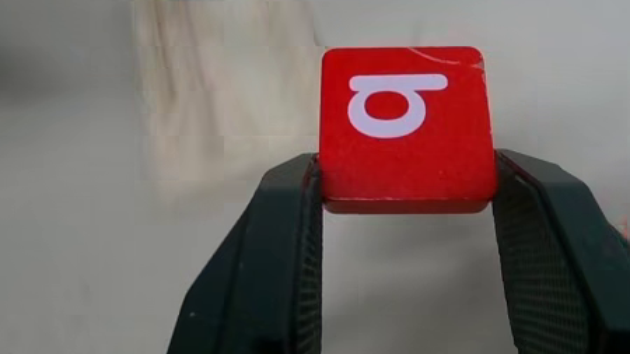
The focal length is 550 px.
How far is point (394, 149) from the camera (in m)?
0.096
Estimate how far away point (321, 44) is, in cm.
21.8
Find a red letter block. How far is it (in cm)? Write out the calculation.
Pixel: (406, 128)
Endpoints: (321, 130), (490, 130)
Apparent span = 490 - 321 = 169 px
Physical span: about 3.0 cm
Depth = focal length * physical span / apparent span = 550 * 3.0 / 169 = 9.8 cm
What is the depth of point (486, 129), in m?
0.098
